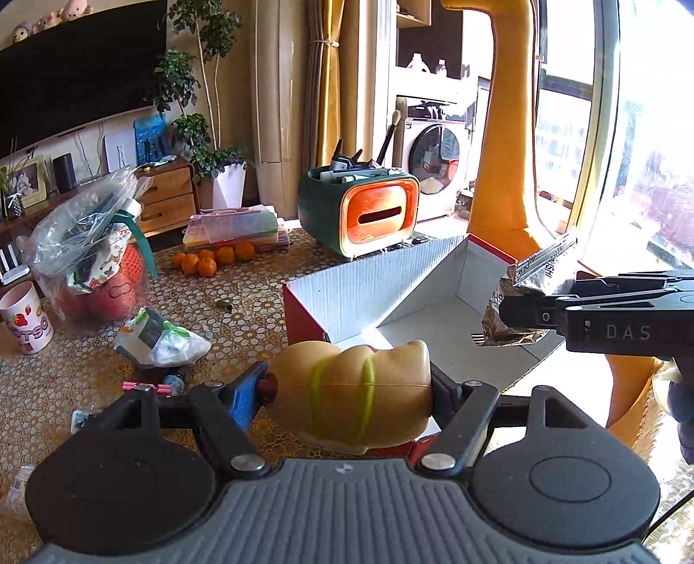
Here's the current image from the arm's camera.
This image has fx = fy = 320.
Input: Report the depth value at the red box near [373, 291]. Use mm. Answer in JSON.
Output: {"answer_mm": 392}
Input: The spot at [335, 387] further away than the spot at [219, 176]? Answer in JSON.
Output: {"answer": false}
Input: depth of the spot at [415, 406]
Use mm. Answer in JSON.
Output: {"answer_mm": 108}
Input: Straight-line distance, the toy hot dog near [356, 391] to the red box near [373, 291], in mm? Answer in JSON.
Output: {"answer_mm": 288}
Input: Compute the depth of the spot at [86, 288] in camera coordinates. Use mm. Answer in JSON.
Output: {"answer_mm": 364}
